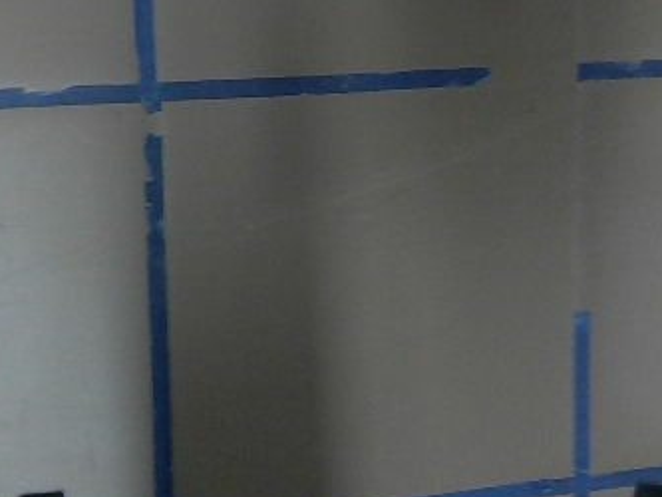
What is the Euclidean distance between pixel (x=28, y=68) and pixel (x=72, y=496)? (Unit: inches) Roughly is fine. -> The distance is about 9 in.
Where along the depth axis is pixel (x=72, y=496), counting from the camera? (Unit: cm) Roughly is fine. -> Depth: 49 cm.
